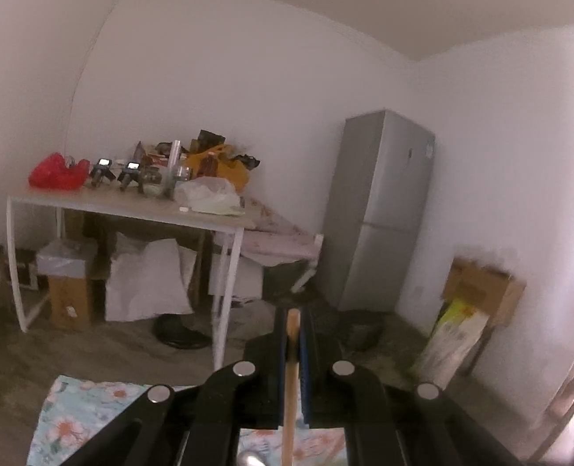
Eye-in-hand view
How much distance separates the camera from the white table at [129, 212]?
0.88 metres.
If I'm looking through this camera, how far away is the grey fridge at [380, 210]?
1.89 metres.
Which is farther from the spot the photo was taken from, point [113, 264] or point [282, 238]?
Point [282, 238].
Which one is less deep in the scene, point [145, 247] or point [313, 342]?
Point [313, 342].
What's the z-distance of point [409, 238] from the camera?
2.03 metres.
